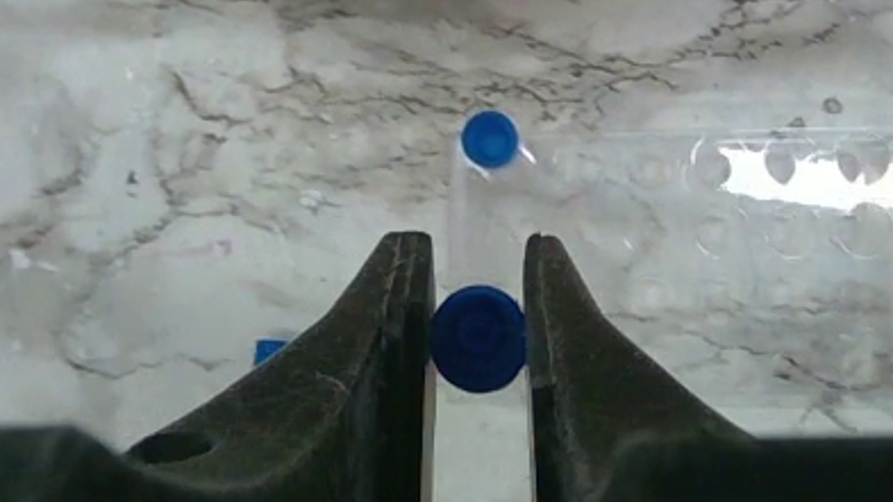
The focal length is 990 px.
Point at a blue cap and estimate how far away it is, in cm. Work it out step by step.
Location: (480, 319)
Edges: (479, 287), (479, 394)
Span in the image = 394 - 287 = 107 px
Physical span ≈ 1.5 cm
Distance from the camera = focal length × physical span / span in the image = 990 × 1.5 / 107 = 13.9 cm
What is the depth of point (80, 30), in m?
0.33
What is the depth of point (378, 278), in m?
0.12
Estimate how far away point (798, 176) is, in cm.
29.8
